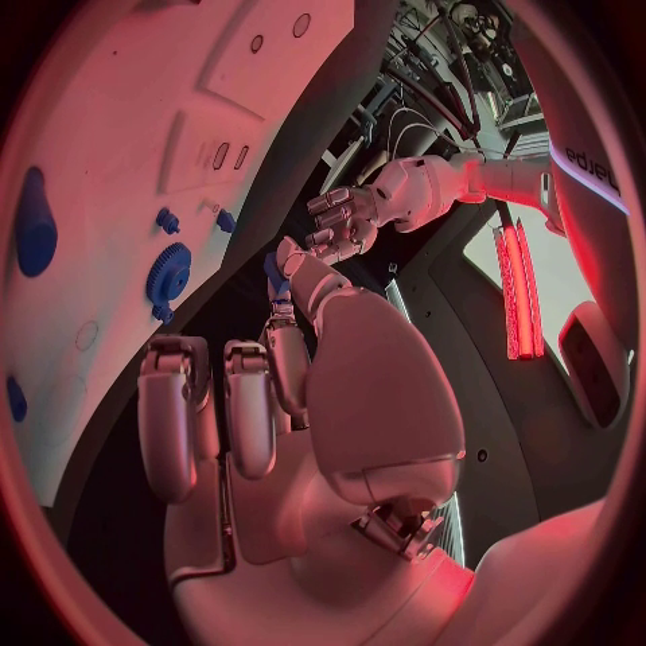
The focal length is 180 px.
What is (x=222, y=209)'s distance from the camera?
7.96 inches

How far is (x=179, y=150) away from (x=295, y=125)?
0.729 ft

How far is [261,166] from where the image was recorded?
0.227 meters

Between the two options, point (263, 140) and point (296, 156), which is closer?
point (263, 140)

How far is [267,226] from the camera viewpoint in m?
0.508

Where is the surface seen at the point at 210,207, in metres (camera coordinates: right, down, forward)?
(-0.116, -0.098, 0.159)

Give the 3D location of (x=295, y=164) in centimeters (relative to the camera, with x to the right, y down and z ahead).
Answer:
(-5.5, -29.6, 36.2)

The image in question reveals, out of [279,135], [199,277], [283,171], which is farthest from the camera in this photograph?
[283,171]

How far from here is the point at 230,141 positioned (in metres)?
0.122

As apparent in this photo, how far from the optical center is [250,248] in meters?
0.487

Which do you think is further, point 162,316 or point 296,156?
point 296,156

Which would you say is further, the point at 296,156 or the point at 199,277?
the point at 296,156

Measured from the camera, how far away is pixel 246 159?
0.166 metres

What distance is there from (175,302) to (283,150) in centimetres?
26.0

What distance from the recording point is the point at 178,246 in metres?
0.147

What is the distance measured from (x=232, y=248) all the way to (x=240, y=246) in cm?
5.2

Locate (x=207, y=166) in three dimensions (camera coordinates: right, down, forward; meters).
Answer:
(-0.096, -0.108, 0.117)

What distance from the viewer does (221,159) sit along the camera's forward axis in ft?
0.419

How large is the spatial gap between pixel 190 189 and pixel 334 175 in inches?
60.92

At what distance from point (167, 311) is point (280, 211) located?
482 millimetres

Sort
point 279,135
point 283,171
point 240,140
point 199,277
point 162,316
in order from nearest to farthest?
point 240,140
point 162,316
point 279,135
point 199,277
point 283,171

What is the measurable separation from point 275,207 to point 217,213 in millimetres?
295

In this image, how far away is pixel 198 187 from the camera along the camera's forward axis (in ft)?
0.430
